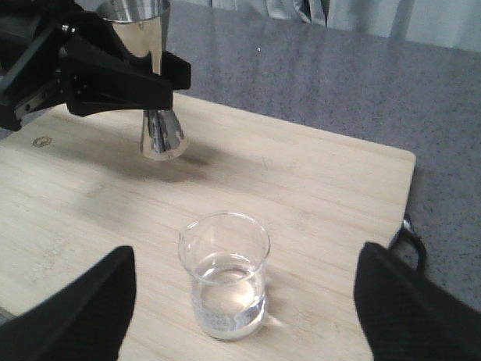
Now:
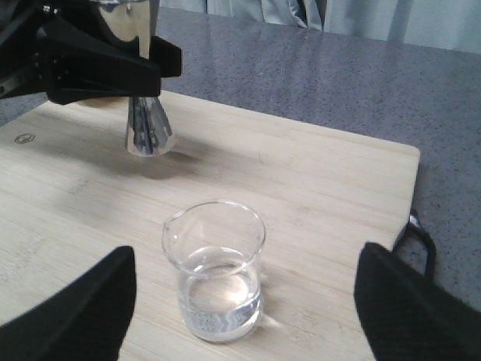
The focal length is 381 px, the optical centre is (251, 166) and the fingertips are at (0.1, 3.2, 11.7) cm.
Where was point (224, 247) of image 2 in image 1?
[232, 253]
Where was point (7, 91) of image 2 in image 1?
[32, 108]
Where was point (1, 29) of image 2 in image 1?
[24, 48]
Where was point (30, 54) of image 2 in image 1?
[52, 70]
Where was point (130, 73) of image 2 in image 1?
[144, 88]
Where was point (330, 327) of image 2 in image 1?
[327, 326]
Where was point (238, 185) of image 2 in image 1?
[244, 190]
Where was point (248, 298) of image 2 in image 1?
[254, 301]
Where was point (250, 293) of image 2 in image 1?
[256, 296]
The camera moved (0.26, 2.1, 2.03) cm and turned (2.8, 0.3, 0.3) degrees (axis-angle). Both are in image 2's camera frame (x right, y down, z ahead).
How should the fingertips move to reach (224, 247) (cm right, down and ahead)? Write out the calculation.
In image 1: (232, 253)
Lens distortion: small
Corrected for the turn = (232, 253) rotated by (-2.8, -0.3, -0.3) degrees = (230, 273)
Shift in y = 273 − 247 = 26 px
Pixels from centre = 273 − 166 = 107 px
Depth = (focal length × move down − pixels from centre × move ahead) ÷ shift = (381 × 2.1 − 107 × 2.03) ÷ 26 = (800.1 − 217.21) ÷ 26 = 582.89 ÷ 26 = 22.4 cm
Right of the camera = (x − centre x) × depth ÷ focal length = (224 − 251) × 22.4 ÷ 381 = -1.6 cm
Down from the camera = (y − centre y) × depth ÷ focal length = (247 − 166) × 22.4 ÷ 381 = 4.8 cm
From the fingertips = (right, down, depth) − fingertips = (-1.6, 4.8, 22.4) − (0.1, 3.2, 11.7) = (-1.7, 1.6, 10.7) cm
Between the fingers? no
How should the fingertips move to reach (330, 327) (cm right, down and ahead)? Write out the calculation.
In image 1: (327, 326)
Lens distortion: small
Corrected for the turn = (327, 326) rotated by (-2.8, -0.3, -0.3) degrees = (327, 348)
Shift in y = 348 − 327 = 21 px
Pixels from centre = 348 − 166 = 182 px
Depth = (focal length × move down − pixels from centre × move ahead) ÷ shift = (381 × 2.1 − 182 × 2.03) ÷ 21 = (800.1 − 369.46) ÷ 21 = 430.64 ÷ 21 = 20.5 cm
Right of the camera ≈ 4.2 cm
Down from the camera ≈ 8.5 cm
From the fingertips = (right, down, depth) − fingertips = (4.2, 8.5, 20.5) − (0.1, 3.2, 11.7) = (4.1, 5.3, 8.8) cm
Between the fingers? no
